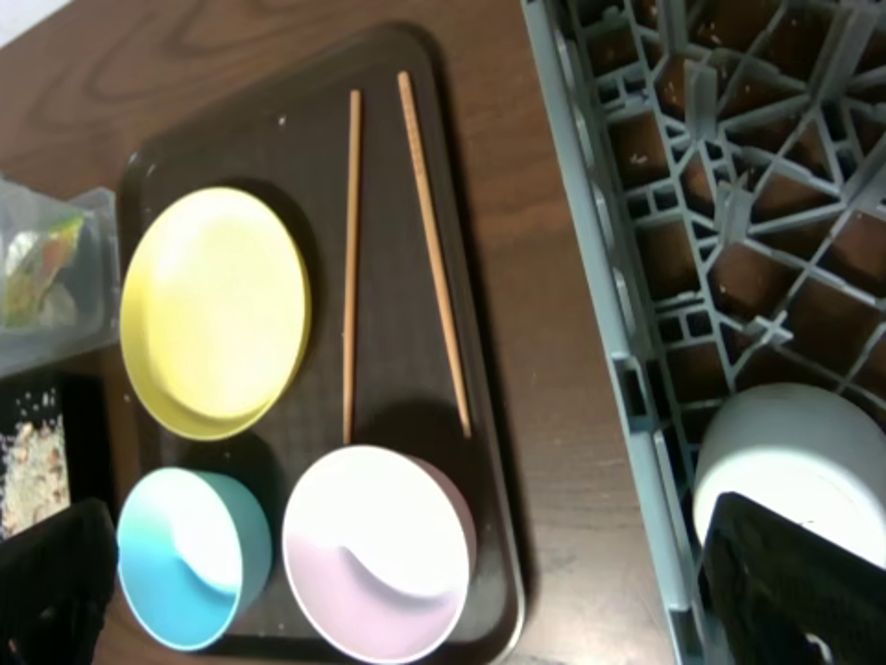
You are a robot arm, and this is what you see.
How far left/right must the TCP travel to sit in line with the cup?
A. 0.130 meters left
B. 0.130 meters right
B. 0.130 meters right
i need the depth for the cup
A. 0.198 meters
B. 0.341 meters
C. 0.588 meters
A. 0.198 meters
